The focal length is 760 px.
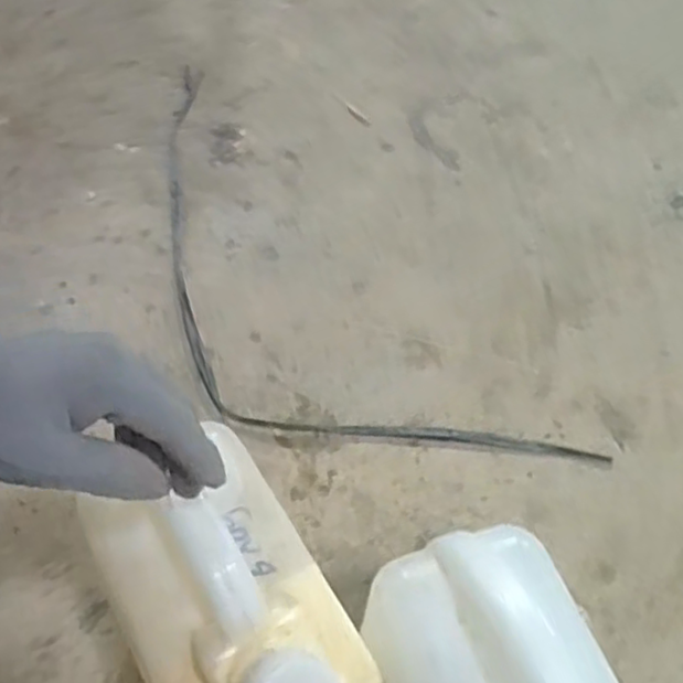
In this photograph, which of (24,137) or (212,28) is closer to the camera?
(24,137)

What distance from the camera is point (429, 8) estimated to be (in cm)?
126.4

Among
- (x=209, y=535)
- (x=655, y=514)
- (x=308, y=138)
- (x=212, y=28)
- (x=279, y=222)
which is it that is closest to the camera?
(x=209, y=535)

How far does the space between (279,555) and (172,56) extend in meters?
0.928

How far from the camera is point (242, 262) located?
906 millimetres

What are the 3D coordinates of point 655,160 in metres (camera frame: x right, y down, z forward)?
(0.431, -0.249, 1.062)

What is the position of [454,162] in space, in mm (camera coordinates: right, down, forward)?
(152, -243, 1039)

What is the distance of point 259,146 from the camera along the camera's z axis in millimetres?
1019

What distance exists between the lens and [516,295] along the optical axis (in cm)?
85.6

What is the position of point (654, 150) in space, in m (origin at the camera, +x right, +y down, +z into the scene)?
(0.433, -0.265, 1.072)

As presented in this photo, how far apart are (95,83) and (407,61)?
1.544ft

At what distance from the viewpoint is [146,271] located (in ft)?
2.879

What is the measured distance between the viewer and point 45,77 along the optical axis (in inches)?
43.88

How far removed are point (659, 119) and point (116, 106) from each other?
0.786 meters

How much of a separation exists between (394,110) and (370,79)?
8.9 centimetres

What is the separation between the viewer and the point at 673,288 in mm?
916

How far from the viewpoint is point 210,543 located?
1.239ft

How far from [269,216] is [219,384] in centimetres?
25.9

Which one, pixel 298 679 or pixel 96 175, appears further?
pixel 96 175

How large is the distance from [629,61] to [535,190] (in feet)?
1.208

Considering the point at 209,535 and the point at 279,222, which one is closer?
the point at 209,535

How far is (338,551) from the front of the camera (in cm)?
68.7

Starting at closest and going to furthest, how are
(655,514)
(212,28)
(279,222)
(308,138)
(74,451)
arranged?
(74,451) < (655,514) < (279,222) < (308,138) < (212,28)
